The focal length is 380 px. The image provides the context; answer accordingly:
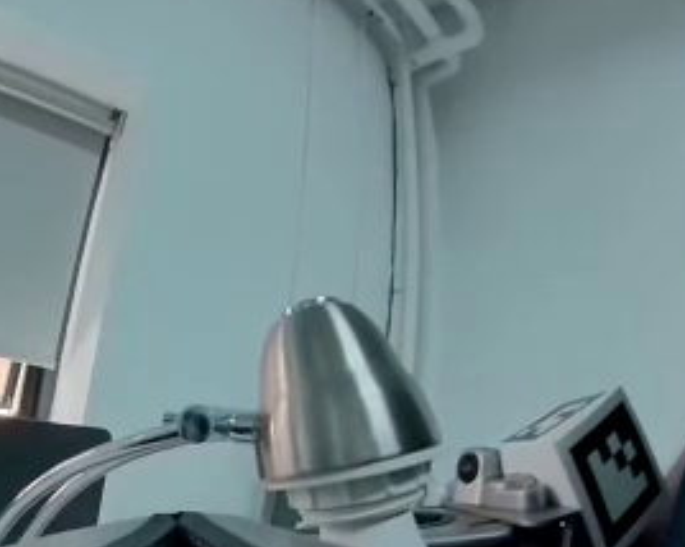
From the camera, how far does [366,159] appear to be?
5.099ft

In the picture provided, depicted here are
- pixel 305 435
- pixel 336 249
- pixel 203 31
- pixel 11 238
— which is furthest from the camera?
pixel 336 249

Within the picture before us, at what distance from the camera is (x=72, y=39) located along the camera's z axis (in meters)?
0.660

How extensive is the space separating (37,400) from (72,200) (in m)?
0.510

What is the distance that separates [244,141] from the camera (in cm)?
103.1

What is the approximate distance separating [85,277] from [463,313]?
1.375 metres

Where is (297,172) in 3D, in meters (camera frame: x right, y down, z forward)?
(-0.126, -0.310, 1.196)

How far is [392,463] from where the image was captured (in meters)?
0.115

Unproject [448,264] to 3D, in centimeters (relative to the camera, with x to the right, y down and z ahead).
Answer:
(44.2, -4.0, 170.9)

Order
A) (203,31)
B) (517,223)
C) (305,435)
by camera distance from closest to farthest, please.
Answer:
(305,435), (203,31), (517,223)

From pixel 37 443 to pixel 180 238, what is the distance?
0.531 m

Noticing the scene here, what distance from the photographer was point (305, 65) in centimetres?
135.0

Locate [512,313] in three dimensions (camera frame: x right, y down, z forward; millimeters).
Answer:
(644, 135, 1520)

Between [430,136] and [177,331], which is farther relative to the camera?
[430,136]

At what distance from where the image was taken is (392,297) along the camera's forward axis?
1550 mm

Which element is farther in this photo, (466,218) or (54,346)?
(466,218)

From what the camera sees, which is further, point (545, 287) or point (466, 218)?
point (466, 218)

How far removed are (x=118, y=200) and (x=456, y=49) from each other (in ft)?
5.794

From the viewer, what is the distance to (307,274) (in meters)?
1.159

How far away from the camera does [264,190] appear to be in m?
1.062

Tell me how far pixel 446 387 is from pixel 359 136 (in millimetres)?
1010

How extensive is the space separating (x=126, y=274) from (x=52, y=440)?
36.4 centimetres

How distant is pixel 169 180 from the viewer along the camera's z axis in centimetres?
81.4
